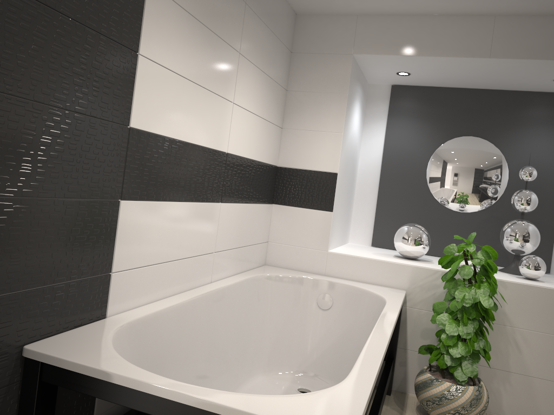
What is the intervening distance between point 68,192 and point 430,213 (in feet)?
10.1

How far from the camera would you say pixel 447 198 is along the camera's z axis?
3893mm

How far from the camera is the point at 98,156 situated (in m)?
1.67

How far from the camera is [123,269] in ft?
6.20

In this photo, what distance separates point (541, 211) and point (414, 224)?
1056mm

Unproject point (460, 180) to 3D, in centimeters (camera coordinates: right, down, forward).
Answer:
(147, -9, 384)

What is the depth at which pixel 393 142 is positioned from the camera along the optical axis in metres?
4.06

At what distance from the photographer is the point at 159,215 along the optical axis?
2.09 metres

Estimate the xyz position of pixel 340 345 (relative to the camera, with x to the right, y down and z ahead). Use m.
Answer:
(0.41, 1.00, 3.11)

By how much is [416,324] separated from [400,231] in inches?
26.3

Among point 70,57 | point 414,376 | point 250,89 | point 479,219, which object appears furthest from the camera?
point 479,219

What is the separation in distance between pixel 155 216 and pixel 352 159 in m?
2.16

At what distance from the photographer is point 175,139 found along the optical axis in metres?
2.13

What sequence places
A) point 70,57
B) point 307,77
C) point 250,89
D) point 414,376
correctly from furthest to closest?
point 307,77 > point 414,376 > point 250,89 > point 70,57

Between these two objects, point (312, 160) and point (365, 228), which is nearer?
point (312, 160)

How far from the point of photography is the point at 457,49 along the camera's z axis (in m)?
3.15

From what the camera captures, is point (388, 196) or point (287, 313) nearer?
point (287, 313)

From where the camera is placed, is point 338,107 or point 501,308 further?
point 338,107

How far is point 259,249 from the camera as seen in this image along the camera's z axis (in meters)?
3.37

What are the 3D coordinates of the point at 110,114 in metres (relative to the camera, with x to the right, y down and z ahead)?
(-0.59, -0.28, 1.70)

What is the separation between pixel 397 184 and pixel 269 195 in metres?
1.25

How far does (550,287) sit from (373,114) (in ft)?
6.36

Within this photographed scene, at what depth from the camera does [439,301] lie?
314 cm
